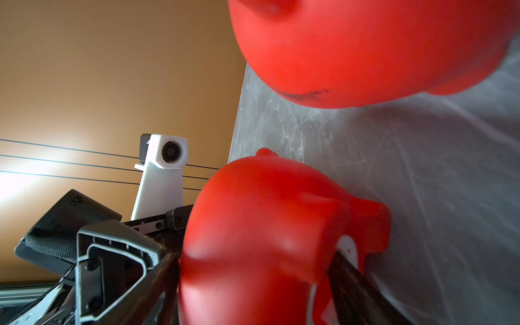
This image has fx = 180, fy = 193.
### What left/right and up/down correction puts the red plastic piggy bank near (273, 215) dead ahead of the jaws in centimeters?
right by 0.7 centimeters; up by 3.8 centimeters

